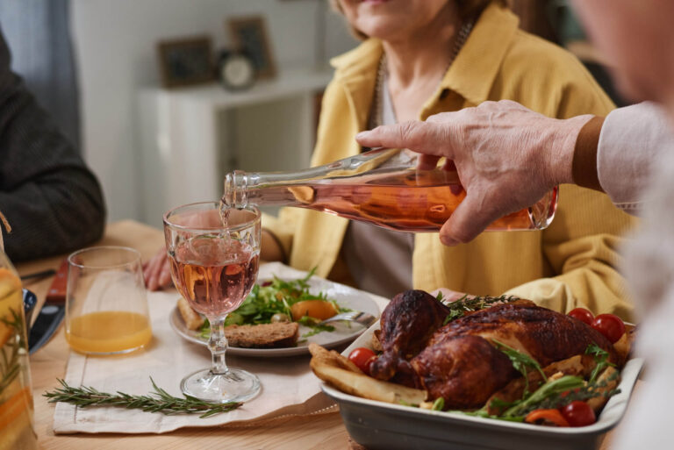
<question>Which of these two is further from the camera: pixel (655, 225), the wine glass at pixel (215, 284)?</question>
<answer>the wine glass at pixel (215, 284)</answer>
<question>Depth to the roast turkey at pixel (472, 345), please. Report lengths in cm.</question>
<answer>about 91.2 centimetres</answer>
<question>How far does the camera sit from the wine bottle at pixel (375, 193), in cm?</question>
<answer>about 112.0 centimetres</answer>
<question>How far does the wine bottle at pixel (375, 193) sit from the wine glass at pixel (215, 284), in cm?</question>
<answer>about 17.7 centimetres</answer>
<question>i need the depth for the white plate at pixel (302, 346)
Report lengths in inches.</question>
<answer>about 45.2 inches</answer>
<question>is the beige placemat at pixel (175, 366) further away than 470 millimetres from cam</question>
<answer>yes</answer>
